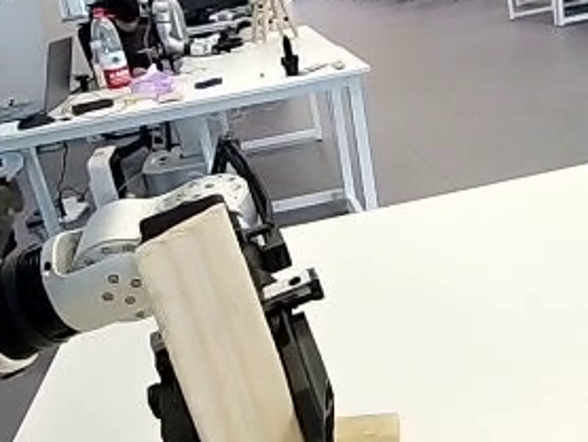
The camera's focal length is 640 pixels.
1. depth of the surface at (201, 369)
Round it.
24 cm
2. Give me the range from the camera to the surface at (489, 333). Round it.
58 cm
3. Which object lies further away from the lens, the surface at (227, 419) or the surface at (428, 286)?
The surface at (428, 286)
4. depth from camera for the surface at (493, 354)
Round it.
55 cm
